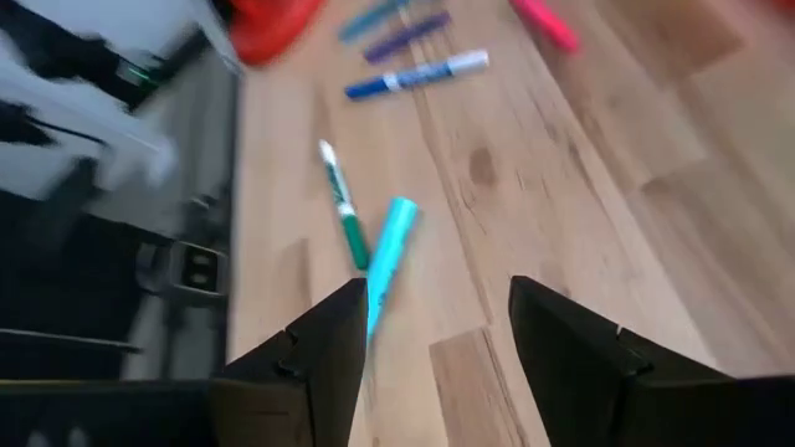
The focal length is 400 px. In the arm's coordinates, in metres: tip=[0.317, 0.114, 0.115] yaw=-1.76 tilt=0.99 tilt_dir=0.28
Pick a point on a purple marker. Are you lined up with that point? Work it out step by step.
Purple marker: pixel (385, 47)
Going straight down, the gripper lands at: (569, 355)
Gap right in the image: about -0.109 m
Gap up in the image: about 0.282 m
Image right, in the arm's axes = (cos(yaw), sin(yaw)) = (cos(-1.76), sin(-1.76)) = (-0.188, -0.982)
Image up, in the arm's axes = (-sin(yaw), cos(yaw)) = (0.982, -0.188)
Move = gap right * image right + gap up * image up = -0.109 * (-0.188, -0.982) + 0.282 * (0.982, -0.188) = (0.297, 0.054) m
Target = tip + move = (0.317, 0.114) + (0.297, 0.054) = (0.614, 0.168) m
Length of the move = sqrt(0.297^2 + 0.054^2) = 0.302 m
Lined up (within 0.02 m)? 0.302 >= 0.02, so no
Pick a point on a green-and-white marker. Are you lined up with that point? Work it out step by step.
Green-and-white marker: pixel (360, 253)
Going straight down, the gripper lands at: (569, 355)
Gap right in the image: about -0.129 m
Gap up in the image: about 0.081 m
Image right, in the arm's axes = (cos(yaw), sin(yaw)) = (cos(-1.76), sin(-1.76)) = (-0.188, -0.982)
Image up, in the arm's axes = (-sin(yaw), cos(yaw)) = (0.982, -0.188)
Move = gap right * image right + gap up * image up = -0.129 * (-0.188, -0.982) + 0.081 * (0.982, -0.188) = (0.104, 0.111) m
Target = tip + move = (0.317, 0.114) + (0.104, 0.111) = (0.421, 0.225) m
Length of the move = sqrt(0.104^2 + 0.111^2) = 0.152 m
Lined up (within 0.02 m)? 0.152 >= 0.02, so no
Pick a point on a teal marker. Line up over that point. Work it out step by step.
Teal marker: pixel (401, 215)
Going straight down, the gripper lands at: (569, 355)
Gap right in the image: about -0.088 m
Gap up in the image: about 0.097 m
Image right, in the arm's axes = (cos(yaw), sin(yaw)) = (cos(-1.76), sin(-1.76)) = (-0.188, -0.982)
Image up, in the arm's axes = (-sin(yaw), cos(yaw)) = (0.982, -0.188)
Move = gap right * image right + gap up * image up = -0.088 * (-0.188, -0.982) + 0.097 * (0.982, -0.188) = (0.112, 0.068) m
Target = tip + move = (0.317, 0.114) + (0.112, 0.068) = (0.429, 0.182) m
Length of the move = sqrt(0.112^2 + 0.068^2) = 0.131 m
Lined up to begin with (within 0.02 m)? 0.131 >= 0.02, so no
